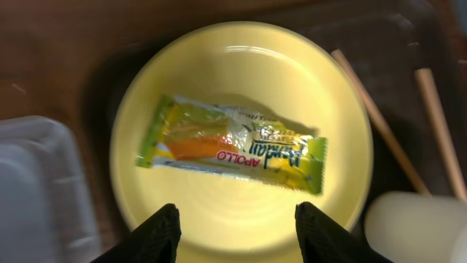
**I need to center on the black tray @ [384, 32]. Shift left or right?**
Easy: right.

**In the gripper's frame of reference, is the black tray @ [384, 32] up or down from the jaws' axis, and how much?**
Go 6.0 cm up.

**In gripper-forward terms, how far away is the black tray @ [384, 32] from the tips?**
14.4 cm ahead.

